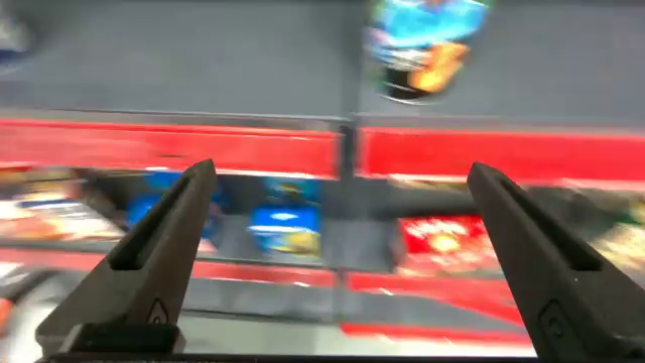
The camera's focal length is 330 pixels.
The spot at pixel (217, 145): more than 35 centimetres from the lens or not? Answer yes or no. -> no
Distance of the spot at pixel (45, 140) relative to the spot at pixel (389, 126)? Reply in plain English. -> ~26.6 centimetres
Need depth of the spot at pixel (45, 140) from the camera. Reply in plain English. -> That's 25.8 centimetres.
which of the spot at pixel (43, 111) and the spot at pixel (335, 217) does the camera see from farther away
Reply in plain English. -> The farther one is the spot at pixel (335, 217).
What's the depth of the spot at pixel (389, 126) in this frame? Reply in plain English. -> Looks like 22.7 centimetres.
